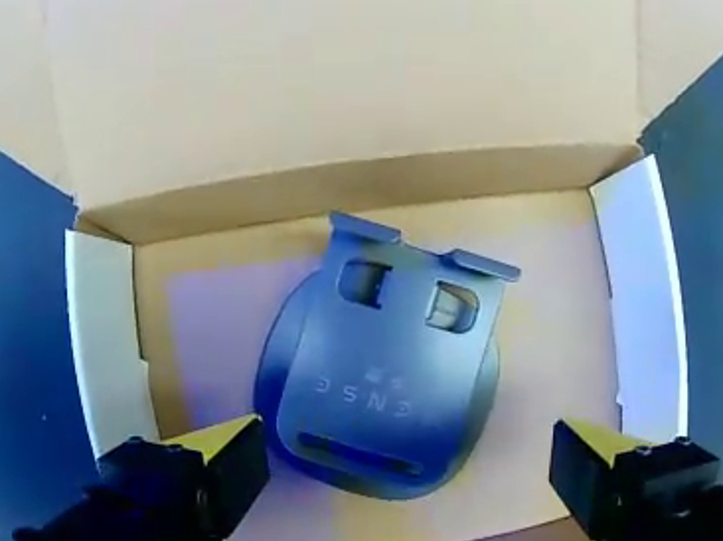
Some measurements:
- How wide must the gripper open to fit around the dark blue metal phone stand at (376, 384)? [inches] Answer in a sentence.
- The dark blue metal phone stand at (376, 384) measures 3.2 inches across.
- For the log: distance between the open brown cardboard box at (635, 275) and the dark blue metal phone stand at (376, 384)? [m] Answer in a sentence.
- Measured point to point, the open brown cardboard box at (635, 275) and the dark blue metal phone stand at (376, 384) are 0.095 metres apart.
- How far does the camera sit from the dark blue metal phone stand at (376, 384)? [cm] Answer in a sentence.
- The dark blue metal phone stand at (376, 384) sits 12.2 centimetres from the camera.
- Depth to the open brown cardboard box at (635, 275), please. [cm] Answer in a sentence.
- Relative to the camera, the open brown cardboard box at (635, 275) sits at a depth of 13.1 centimetres.
